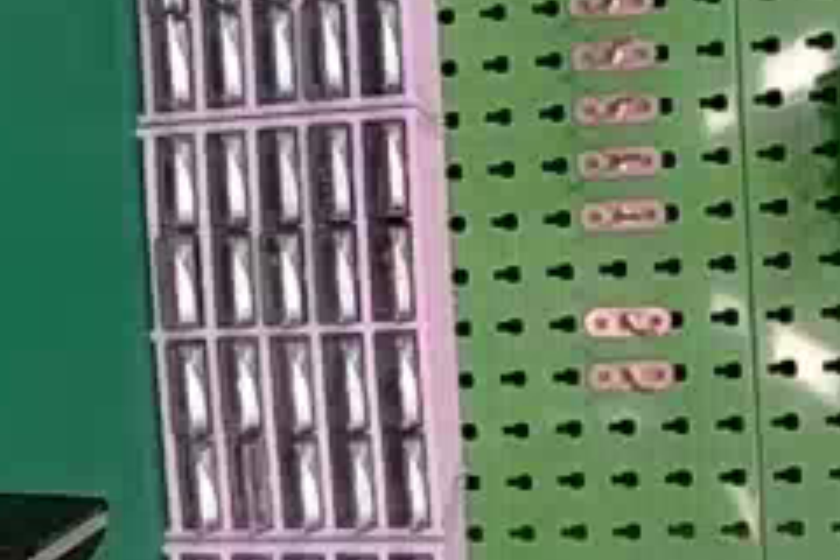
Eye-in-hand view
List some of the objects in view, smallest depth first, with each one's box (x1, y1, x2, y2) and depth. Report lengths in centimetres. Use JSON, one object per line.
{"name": "shiny metal part", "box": [402, 434, 430, 532], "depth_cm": 57.4}
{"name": "shiny metal part", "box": [315, 0, 350, 98], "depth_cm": 57.7}
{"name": "shiny metal part", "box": [392, 332, 424, 430], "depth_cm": 57.7}
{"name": "shiny metal part", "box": [350, 438, 378, 532], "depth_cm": 58.4}
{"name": "shiny metal part", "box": [266, 7, 298, 102], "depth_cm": 58.6}
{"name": "shiny metal part", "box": [294, 441, 326, 532], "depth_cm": 58.7}
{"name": "shiny metal part", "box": [217, 234, 256, 326], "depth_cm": 59.0}
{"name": "shiny metal part", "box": [231, 343, 262, 434], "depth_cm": 59.1}
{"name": "shiny metal part", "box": [158, 136, 200, 228], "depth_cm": 59.5}
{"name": "shiny metal part", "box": [168, 343, 210, 438], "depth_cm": 59.6}
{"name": "shiny metal part", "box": [578, 147, 662, 182], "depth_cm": 70.6}
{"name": "shiny metal part", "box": [581, 200, 668, 231], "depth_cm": 70.8}
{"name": "shiny metal part", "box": [574, 38, 658, 70], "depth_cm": 71.0}
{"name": "shiny metal part", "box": [574, 94, 662, 126], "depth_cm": 71.1}
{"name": "shiny metal part", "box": [584, 308, 672, 340], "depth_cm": 71.1}

